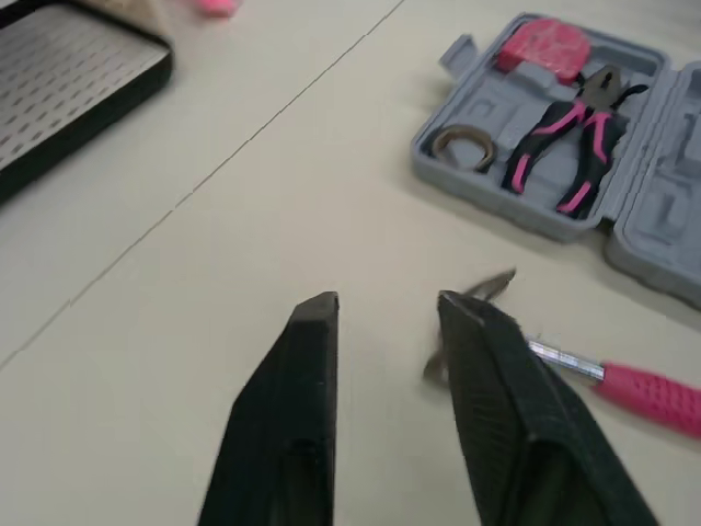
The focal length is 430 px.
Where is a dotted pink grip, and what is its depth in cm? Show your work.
Position in the image: (653, 397)
Endpoints: (645, 416), (661, 376)
Apparent span = sqrt((661 - 645)**2 + (416 - 376)**2) = 43 px
Real span ~ 2.0 cm
Depth = focal length * real span / apparent span = 430 * 2.0 / 43 = 20.0 cm
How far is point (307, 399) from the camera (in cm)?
6.3
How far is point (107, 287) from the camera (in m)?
0.246
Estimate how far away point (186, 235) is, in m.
0.265
